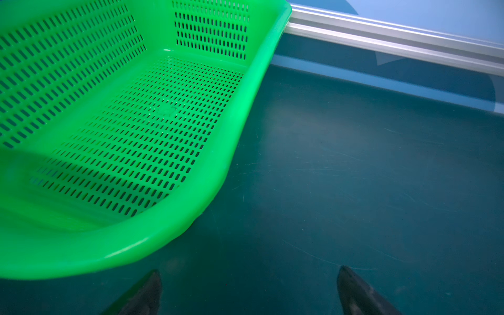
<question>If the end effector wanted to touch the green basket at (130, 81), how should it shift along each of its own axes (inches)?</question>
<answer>Left 7.5 inches, then up 2.8 inches, then forward 9.6 inches</answer>
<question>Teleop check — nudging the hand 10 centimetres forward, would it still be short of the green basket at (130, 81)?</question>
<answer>Yes</answer>
